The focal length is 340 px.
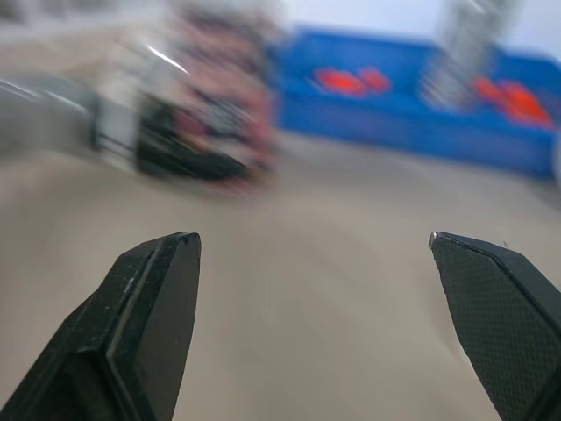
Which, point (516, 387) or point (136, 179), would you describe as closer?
point (516, 387)

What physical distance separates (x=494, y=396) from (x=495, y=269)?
0.087ft

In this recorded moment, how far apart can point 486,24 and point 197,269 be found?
1.372 ft

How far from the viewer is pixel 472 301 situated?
80mm

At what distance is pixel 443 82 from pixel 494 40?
62 mm

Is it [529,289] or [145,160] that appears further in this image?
[145,160]

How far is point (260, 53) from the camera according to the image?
0.268 m

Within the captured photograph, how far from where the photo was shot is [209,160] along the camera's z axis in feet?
0.982

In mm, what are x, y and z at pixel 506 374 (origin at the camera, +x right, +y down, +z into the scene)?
(45, 33, 67)

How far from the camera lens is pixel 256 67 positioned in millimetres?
271

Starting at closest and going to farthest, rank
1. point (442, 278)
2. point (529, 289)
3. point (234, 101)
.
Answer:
point (529, 289) → point (442, 278) → point (234, 101)

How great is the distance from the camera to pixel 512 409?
0.065 m

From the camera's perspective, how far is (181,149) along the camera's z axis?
11.53 inches

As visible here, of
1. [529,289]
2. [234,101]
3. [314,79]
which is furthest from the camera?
[314,79]

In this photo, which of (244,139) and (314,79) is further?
(314,79)

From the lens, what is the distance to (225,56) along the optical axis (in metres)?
0.259

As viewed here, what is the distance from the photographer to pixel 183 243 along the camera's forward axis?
8.1 centimetres

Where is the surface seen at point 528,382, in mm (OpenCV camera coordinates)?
(45, 31, 62)

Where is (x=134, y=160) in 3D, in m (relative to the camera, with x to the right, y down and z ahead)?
(-0.130, -0.046, 0.299)

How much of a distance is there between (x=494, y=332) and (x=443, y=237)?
0.030 metres

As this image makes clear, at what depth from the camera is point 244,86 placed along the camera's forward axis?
0.274m

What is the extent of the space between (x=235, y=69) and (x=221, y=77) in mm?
13

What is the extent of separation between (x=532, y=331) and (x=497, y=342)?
0.44 inches
